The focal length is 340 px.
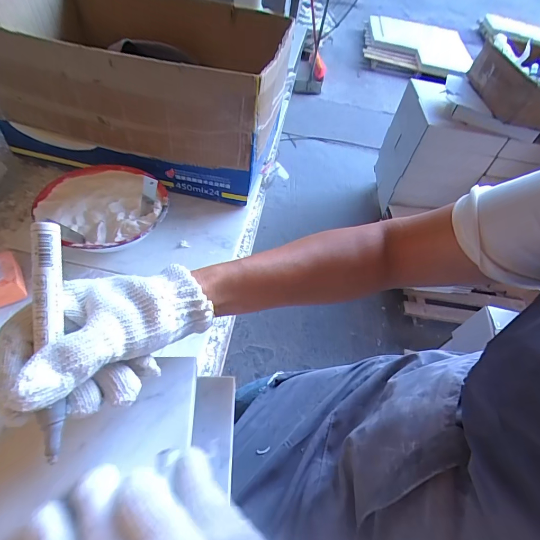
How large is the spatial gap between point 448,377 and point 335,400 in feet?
0.540

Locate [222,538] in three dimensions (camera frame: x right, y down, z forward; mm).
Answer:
(-24, 136, 171)

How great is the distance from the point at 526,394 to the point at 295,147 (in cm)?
225.3

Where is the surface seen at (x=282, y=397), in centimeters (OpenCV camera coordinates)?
(2.0, 20.9, 55.4)

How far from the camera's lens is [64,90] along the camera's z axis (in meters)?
0.461

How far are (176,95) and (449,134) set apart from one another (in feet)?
4.107

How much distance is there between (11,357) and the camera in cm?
18.9

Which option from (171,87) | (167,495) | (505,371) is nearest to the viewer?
(167,495)

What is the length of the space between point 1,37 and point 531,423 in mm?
659

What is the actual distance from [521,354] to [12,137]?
721 millimetres

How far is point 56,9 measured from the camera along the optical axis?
1.953 feet

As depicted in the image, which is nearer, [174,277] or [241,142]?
[174,277]

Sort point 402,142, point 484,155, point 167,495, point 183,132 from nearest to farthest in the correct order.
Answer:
point 167,495 < point 183,132 < point 484,155 < point 402,142

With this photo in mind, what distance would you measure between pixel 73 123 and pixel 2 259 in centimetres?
22.5

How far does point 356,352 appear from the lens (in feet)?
3.976

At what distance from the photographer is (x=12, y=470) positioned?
0.208 m

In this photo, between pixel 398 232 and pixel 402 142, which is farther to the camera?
pixel 402 142

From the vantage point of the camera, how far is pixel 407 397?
360 mm

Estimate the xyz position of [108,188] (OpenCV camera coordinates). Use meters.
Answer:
(-0.228, -0.116, 0.477)

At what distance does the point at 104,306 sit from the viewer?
207 millimetres

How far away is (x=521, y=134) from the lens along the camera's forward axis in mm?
1297

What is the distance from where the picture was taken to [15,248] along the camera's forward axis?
46.5 centimetres

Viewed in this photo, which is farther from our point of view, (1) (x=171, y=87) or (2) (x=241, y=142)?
(2) (x=241, y=142)
